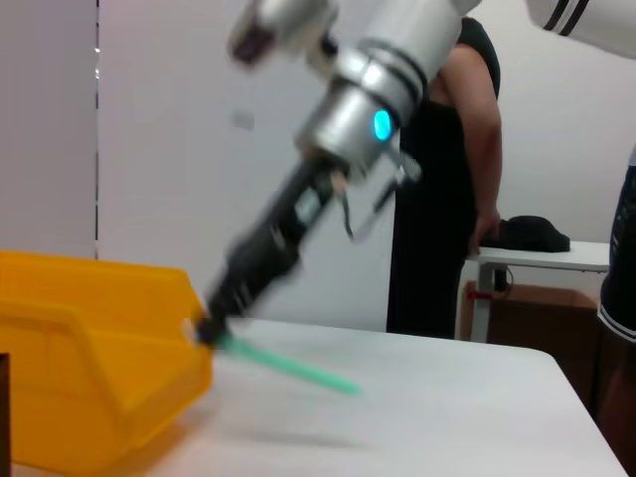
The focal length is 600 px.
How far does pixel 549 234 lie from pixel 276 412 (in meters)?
1.86

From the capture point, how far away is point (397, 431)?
50.6cm

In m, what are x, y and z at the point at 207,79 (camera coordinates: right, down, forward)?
(-0.137, -0.214, 0.802)

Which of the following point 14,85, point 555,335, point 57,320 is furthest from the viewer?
point 555,335

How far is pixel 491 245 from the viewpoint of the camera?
2.23 meters

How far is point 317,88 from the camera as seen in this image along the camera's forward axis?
0.78 meters

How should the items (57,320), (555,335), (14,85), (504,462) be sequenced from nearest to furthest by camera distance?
1. (57,320)
2. (504,462)
3. (14,85)
4. (555,335)

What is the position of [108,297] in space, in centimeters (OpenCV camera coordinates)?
(-17.4, 4.8, 52.2)

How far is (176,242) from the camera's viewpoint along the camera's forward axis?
0.84 meters

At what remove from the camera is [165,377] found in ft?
1.41

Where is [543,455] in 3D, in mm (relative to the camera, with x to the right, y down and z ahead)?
(182, 169, 480)

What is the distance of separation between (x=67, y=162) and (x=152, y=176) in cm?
10.9

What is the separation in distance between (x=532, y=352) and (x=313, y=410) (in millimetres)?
329

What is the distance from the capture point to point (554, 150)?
2.70 m

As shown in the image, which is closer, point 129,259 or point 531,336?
point 129,259

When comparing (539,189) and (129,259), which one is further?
(539,189)

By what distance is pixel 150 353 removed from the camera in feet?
1.68

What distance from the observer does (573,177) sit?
2.70 m

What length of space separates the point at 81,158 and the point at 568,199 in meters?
2.39

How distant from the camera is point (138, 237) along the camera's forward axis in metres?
0.85

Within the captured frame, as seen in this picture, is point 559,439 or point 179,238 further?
point 179,238

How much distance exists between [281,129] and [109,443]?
50.0 cm

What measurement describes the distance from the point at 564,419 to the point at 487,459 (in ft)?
0.41
